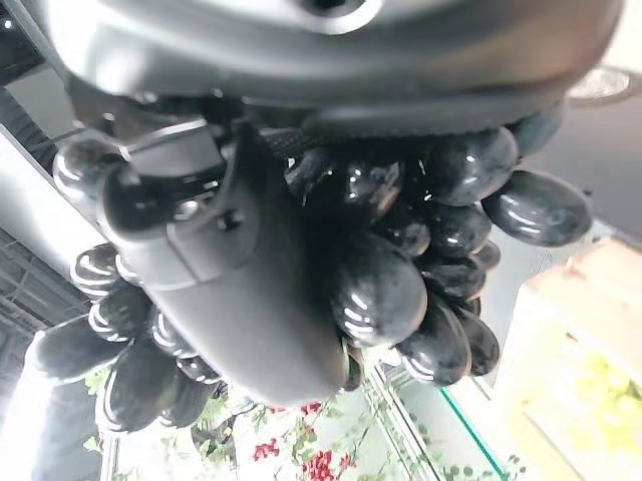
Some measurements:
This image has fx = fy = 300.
Distance, the surface at 598,201 to the surface at 93,136 in centimetres? No need to be exact. 55 cm.
Please tell me the depth of the surface at 93,136 as seen from the camera. (in centimetres) No need to be exact. 8 cm.
As seen in the photo, which lies farther from the camera: the surface at 329,362 or the surface at 583,28? The surface at 329,362.
how far between the surface at 444,222 and the surface at 161,70
(in centimetres) No need to be exact. 8 cm.
